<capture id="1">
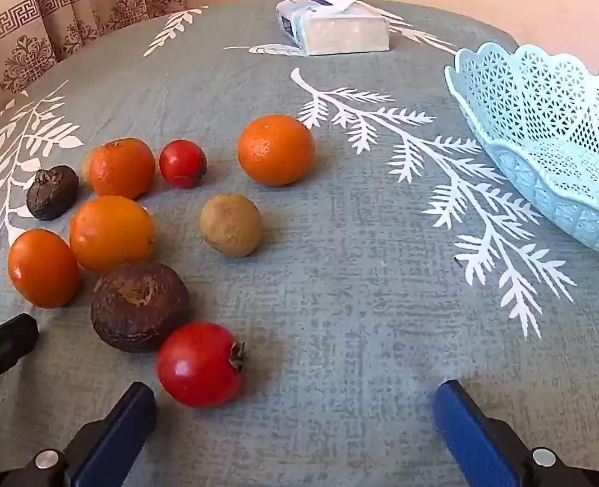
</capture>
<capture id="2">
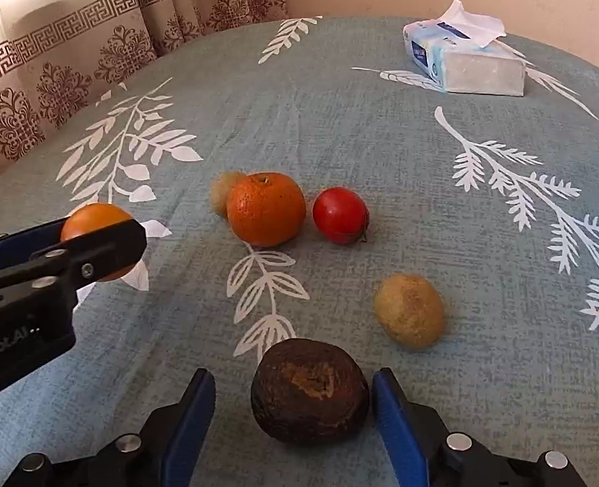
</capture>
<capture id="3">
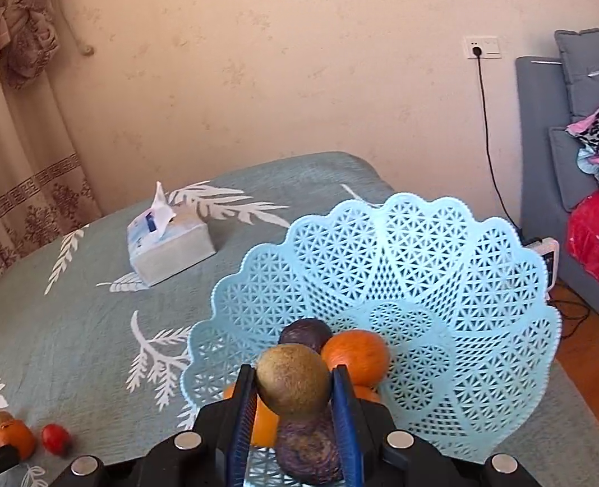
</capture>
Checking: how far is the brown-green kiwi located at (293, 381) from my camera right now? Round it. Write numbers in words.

Ten centimetres.

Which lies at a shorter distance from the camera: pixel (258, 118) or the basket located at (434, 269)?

The basket located at (434, 269).

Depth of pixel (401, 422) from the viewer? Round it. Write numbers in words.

Seventeen centimetres.

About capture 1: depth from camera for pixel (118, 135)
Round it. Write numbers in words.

Twenty-four centimetres.

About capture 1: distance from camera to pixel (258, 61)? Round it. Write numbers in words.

Thirty-one centimetres.

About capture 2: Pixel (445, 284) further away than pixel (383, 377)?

Yes.

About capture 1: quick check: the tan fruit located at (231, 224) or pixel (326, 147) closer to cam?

The tan fruit located at (231, 224).

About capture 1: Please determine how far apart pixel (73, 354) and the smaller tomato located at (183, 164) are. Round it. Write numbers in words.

Eleven centimetres.

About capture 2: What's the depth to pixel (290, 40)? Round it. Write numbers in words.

Forty-three centimetres.

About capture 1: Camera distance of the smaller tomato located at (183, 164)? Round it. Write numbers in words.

Seventeen centimetres.

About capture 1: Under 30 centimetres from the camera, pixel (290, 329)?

Yes.

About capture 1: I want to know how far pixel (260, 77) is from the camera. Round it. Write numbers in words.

Twenty-eight centimetres.

